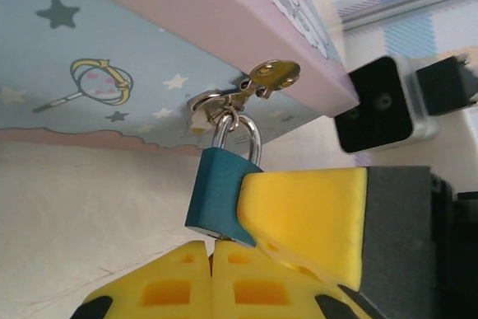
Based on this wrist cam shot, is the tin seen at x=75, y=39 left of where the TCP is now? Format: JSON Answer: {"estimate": true}
